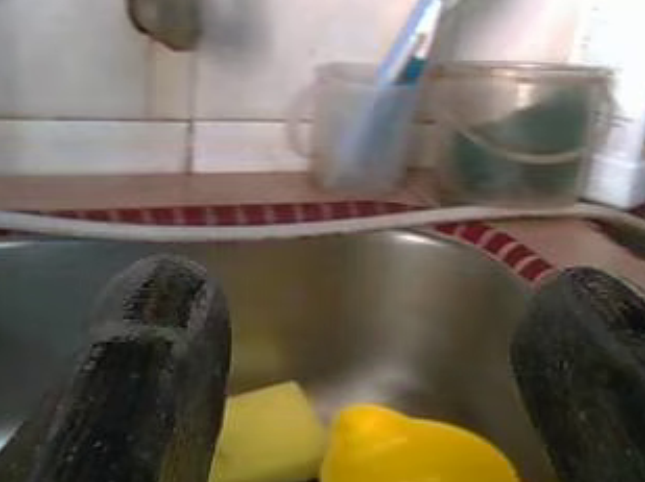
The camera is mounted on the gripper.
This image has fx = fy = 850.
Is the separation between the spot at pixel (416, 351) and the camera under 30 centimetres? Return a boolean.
false

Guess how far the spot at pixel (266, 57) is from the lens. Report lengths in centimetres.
about 55 centimetres

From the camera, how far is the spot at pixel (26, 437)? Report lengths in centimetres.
about 7 centimetres

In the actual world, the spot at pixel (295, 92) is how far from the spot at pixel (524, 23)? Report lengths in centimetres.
about 18 centimetres

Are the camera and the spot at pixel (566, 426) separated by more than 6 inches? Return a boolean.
false

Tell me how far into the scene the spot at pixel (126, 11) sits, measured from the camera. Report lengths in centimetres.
about 51 centimetres

